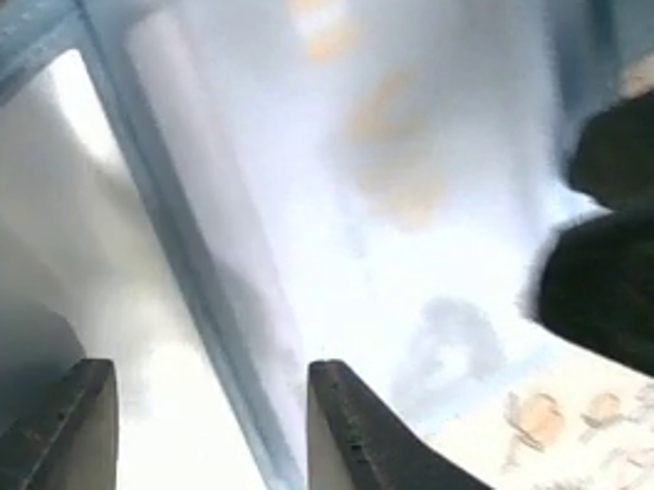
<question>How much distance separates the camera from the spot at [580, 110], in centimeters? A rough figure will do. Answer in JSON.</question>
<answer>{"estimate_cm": 19}</answer>
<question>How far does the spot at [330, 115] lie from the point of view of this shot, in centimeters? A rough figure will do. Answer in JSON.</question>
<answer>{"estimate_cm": 16}</answer>
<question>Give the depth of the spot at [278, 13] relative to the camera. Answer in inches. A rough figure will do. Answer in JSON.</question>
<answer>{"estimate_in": 6}</answer>
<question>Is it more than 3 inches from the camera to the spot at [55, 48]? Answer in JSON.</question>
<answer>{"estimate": true}</answer>
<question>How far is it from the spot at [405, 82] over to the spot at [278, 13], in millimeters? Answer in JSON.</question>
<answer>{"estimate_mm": 25}</answer>
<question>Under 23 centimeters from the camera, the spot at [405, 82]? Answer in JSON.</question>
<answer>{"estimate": true}</answer>
